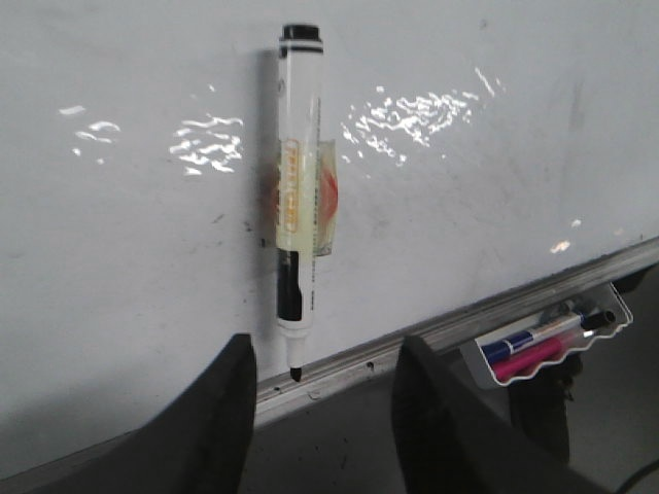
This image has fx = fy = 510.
* **the marker at [301, 45] grip opening:** 1.4 cm
* **lens-to-whiteboard at [492, 126] distance:** 26.0 cm
* **est. length of the marker at [301, 45]:** 13.8 cm
